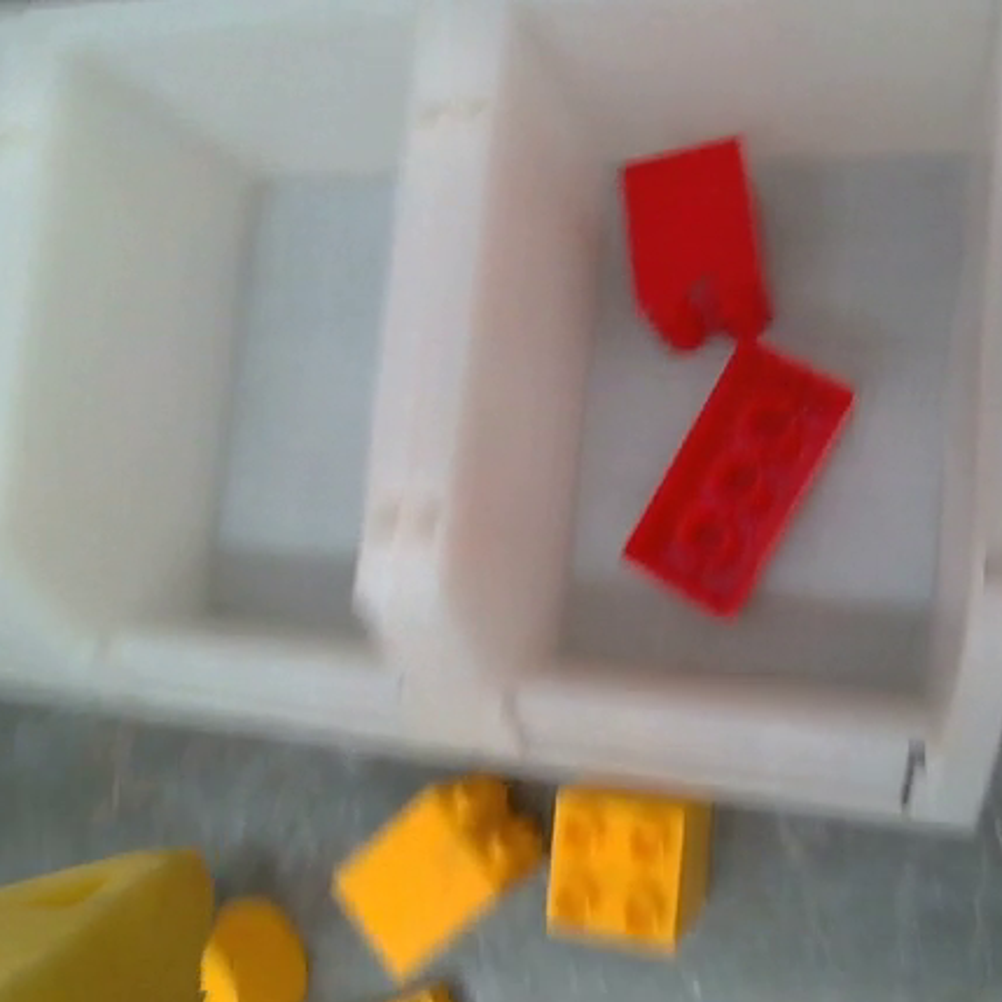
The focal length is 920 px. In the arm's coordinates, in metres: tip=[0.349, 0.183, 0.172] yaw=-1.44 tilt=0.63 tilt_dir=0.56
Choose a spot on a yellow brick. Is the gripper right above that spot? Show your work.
Yellow brick: at (629, 877)
Going straight down, the gripper lands at: (787, 765)
Offset right in the picture ≈ -0.037 m
Offset up in the picture ≈ -0.026 m
Picture right, in the arm's axes = (cos(yaw), sin(yaw)) = (cos(-1.44), sin(-1.44)) = (0.130, -0.991)
Picture up, in the arm's axes = (-sin(yaw), cos(yaw)) = (0.991, 0.130)
Move = offset right × picture right + offset up × picture up = -0.037 × (0.130, -0.991) + (-0.026) × (0.991, 0.130) = (-0.031, 0.033) m
New position = tip + move = (0.349, 0.183) + (-0.031, 0.033) = (0.318, 0.216) m
Distance to move = √((-0.031)² + 0.033²) = 0.045 m
Lined up (within 0.02 m)? 0.045 ≥ 0.02, so no
